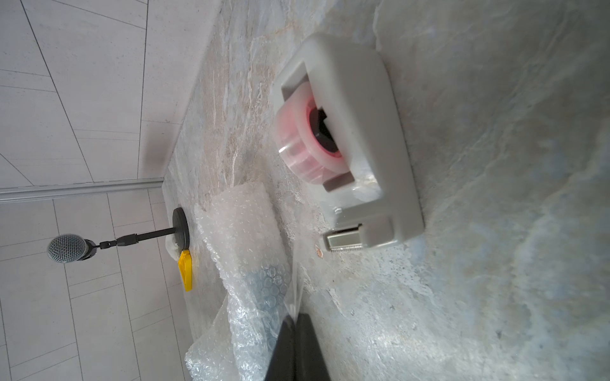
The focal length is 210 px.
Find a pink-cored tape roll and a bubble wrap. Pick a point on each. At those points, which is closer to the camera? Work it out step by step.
Pink-cored tape roll: at (316, 164), depth ~ 11.7 cm
Bubble wrap: at (238, 225), depth ~ 22.2 cm
Depths: 11.7 < 22.2
Closer: pink-cored tape roll
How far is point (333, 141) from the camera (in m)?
0.118
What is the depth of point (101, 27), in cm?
30.1
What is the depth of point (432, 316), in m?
0.131
